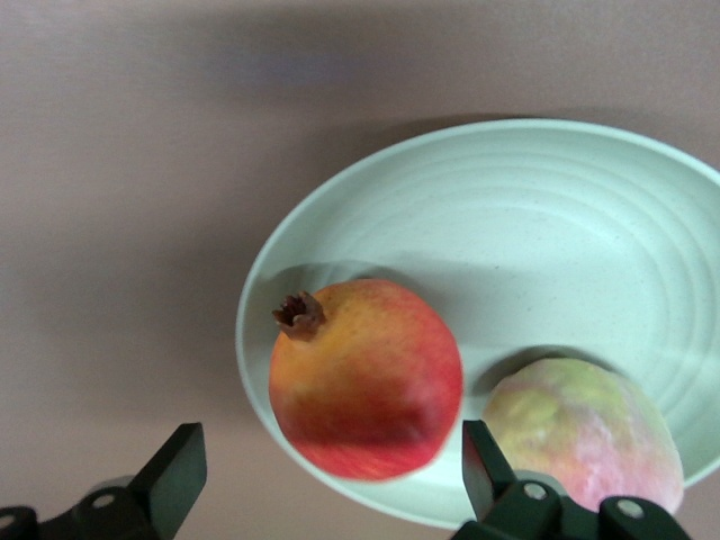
(1) does the spot at (515, 288) exceed 30 cm in distance from the camera
(yes/no)
Solution: no
(2) does the fruit located at (367, 378) exceed 7 cm in distance from the camera
(yes/no)
Solution: yes
(3) does the plate located at (506, 215) exceed 32 cm in distance from the camera
(yes/no)
Solution: no
(4) does the spot at (466, 297) exceed 29 cm in distance from the camera
(yes/no)
Solution: no
(5) does the spot at (189, 124) exceed 8.7 cm in distance from the camera
(yes/no)
Solution: yes
(6) does the spot at (90, 318) exceed 40 cm in distance from the camera
(yes/no)
Solution: no
(7) Under 8 cm from the camera, the spot at (90, 107)? (yes/no)
Solution: no
